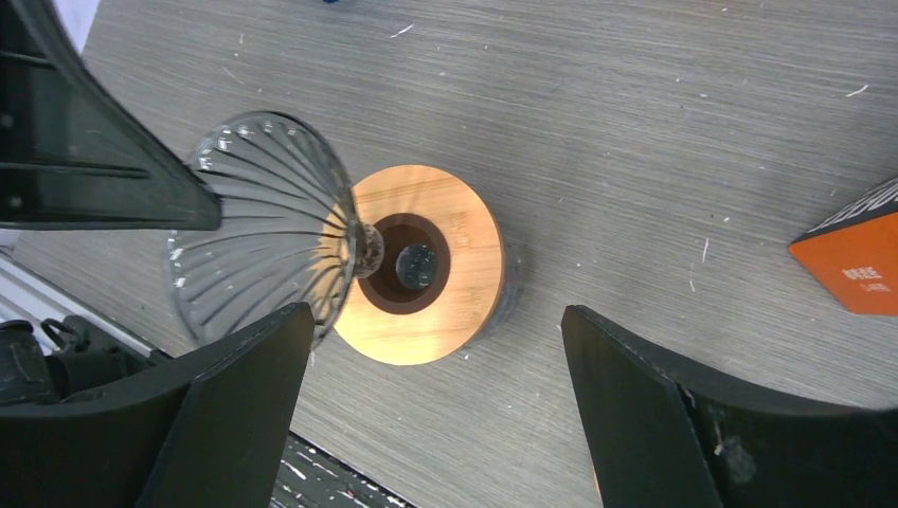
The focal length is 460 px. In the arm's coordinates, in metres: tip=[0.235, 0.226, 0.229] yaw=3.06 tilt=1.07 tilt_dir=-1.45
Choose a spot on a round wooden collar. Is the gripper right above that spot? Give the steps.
Round wooden collar: at (403, 325)
Spot straight below the gripper: (535, 324)
Gap right in the picture: about -0.060 m
Gap up in the picture: about -0.002 m
Picture right, in the arm's axes = (cos(yaw), sin(yaw)) = (cos(3.06), sin(3.06)) = (-0.997, 0.082)
Picture up, in the arm's axes = (-sin(yaw), cos(yaw)) = (-0.082, -0.997)
Move = gap right * picture right + gap up * picture up = -0.060 * (-0.997, 0.082) + (-0.002) * (-0.082, -0.997) = (0.060, -0.003) m
Goal = tip + move = (0.235, 0.226) + (0.060, -0.003) = (0.295, 0.223) m
Length of the move = sqrt(0.060^2 + (-0.003)^2) = 0.060 m
Lined up (within 0.02 m)? 0.060 >= 0.02, so no
